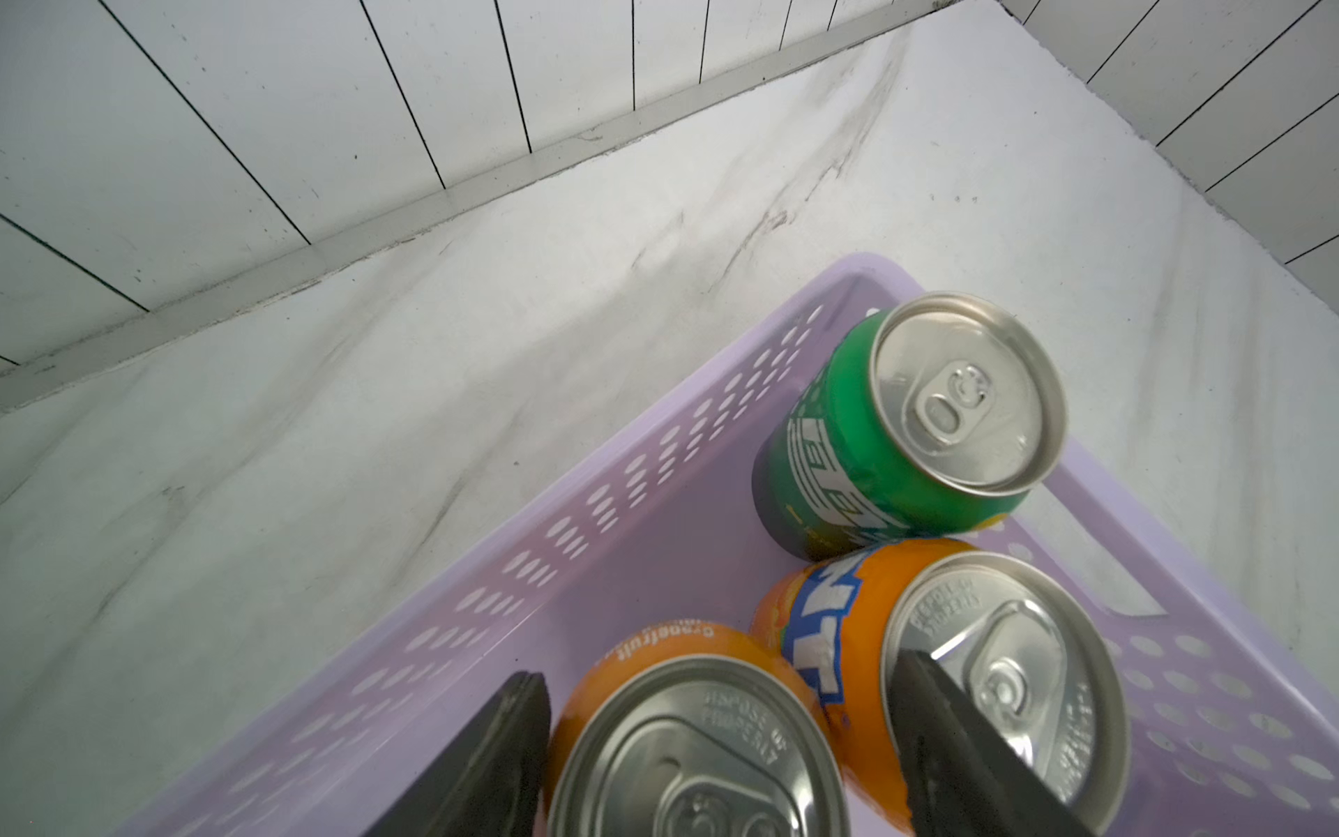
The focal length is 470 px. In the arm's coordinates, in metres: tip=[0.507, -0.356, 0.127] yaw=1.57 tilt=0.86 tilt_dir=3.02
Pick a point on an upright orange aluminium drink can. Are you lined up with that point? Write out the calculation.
Upright orange aluminium drink can: at (695, 754)
Where the gripper would land, going straight down: (693, 686)
Error right in the picture ≈ -0.001 m
Error up in the picture ≈ -0.009 m
Picture right, in the arm's axes = (cos(yaw), sin(yaw)) = (cos(1.57), sin(1.57)) = (0.001, 1.000)
Picture up, in the arm's axes = (-sin(yaw), cos(yaw)) = (-1.000, 0.001)
Move = error right * picture right + error up * picture up = -0.001 * (0.001, 1.000) + (-0.009) * (-1.000, 0.001) = (0.009, -0.001) m
Goal = tip + move = (0.507, -0.356) + (0.009, -0.001) = (0.516, -0.357) m
Length of the move = sqrt(0.009^2 + (-0.001)^2) = 0.009 m
Lined up (within 0.02 m)? 0.009 < 0.02, so yes
